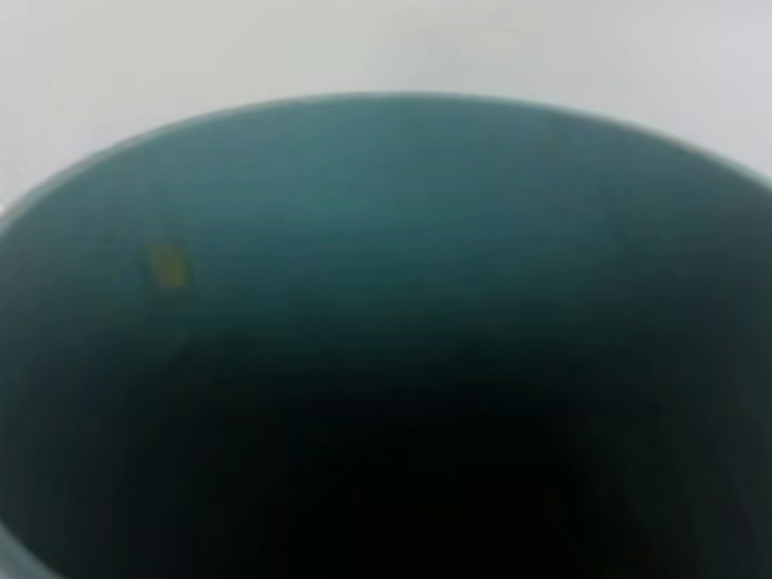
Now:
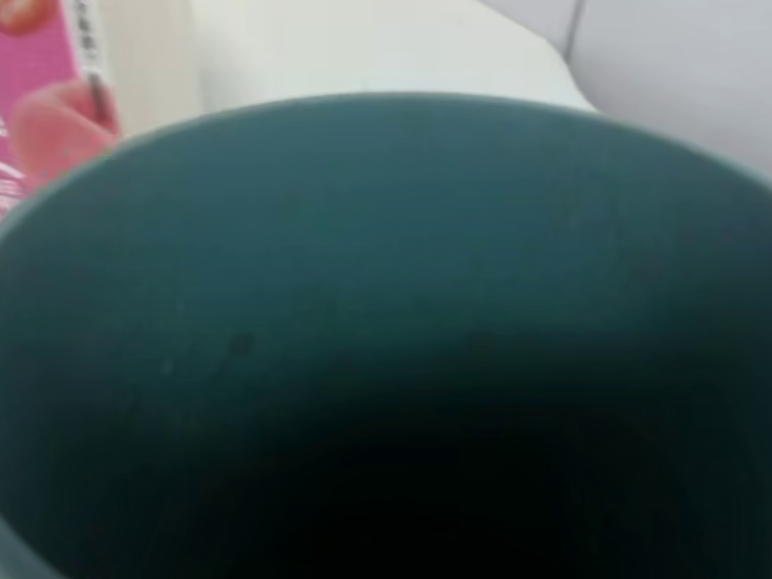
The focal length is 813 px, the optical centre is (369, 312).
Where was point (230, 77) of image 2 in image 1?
out of view
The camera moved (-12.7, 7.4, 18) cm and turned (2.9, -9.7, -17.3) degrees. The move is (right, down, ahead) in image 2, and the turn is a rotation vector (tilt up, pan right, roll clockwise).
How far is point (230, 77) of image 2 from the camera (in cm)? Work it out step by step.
Same point in image 1: out of view, so can't triangulate
Estimated depth ≈ 32.2 cm
